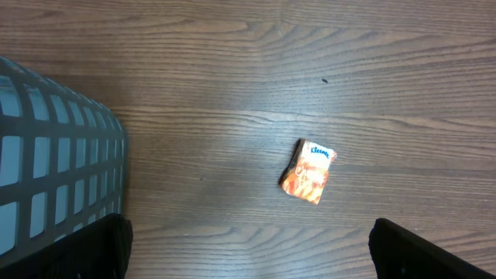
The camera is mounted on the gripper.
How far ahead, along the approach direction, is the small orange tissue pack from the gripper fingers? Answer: 20.0 cm.
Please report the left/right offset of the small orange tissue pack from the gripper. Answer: Right 7.3 cm.
